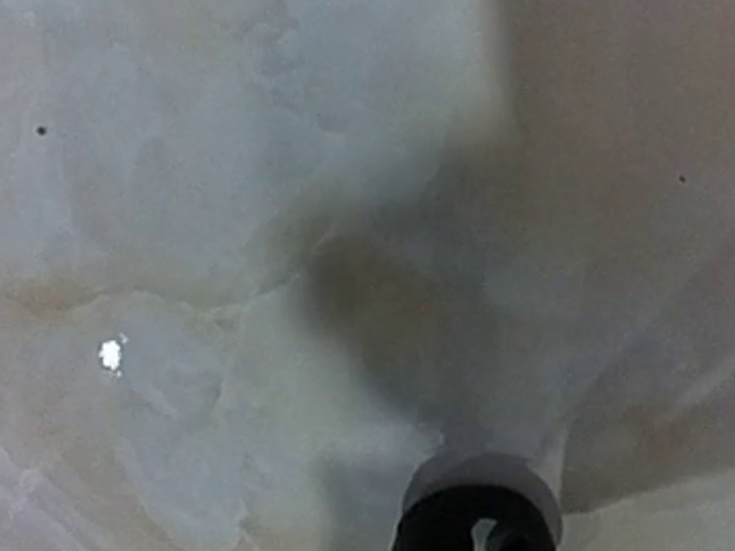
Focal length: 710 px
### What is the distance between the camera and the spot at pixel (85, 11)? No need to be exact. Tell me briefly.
Roughly 3in from the viewpoint.

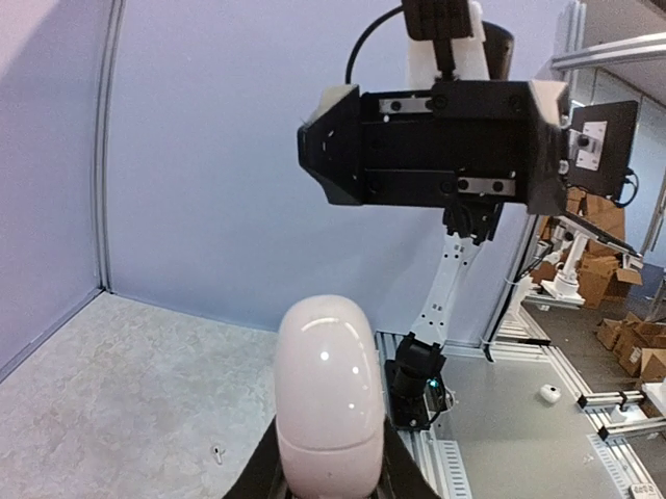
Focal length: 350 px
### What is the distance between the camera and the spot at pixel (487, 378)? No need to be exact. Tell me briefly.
Roughly 29in from the viewpoint.

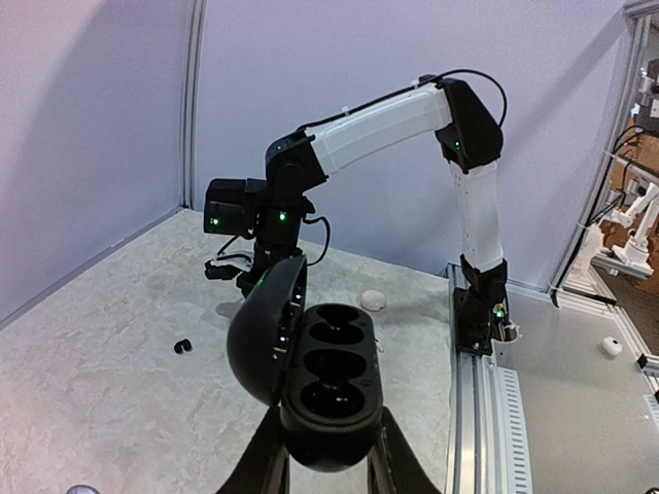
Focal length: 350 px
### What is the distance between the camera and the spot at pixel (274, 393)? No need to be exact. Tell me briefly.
Roughly 3in from the viewpoint.

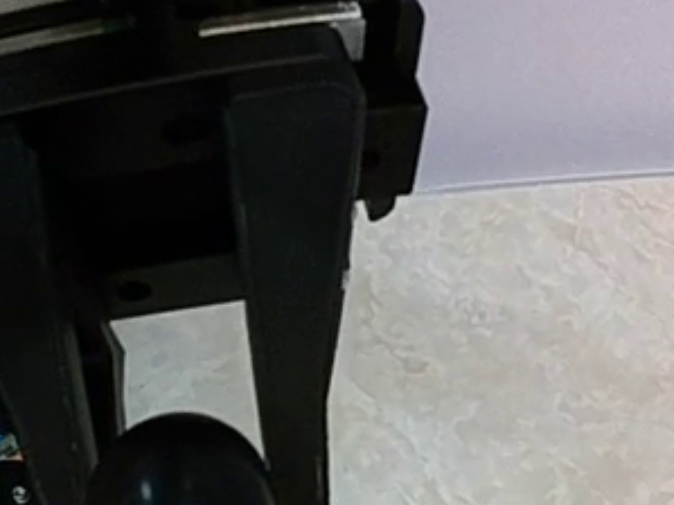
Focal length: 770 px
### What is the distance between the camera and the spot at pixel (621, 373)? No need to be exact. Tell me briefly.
Roughly 22in from the viewpoint.

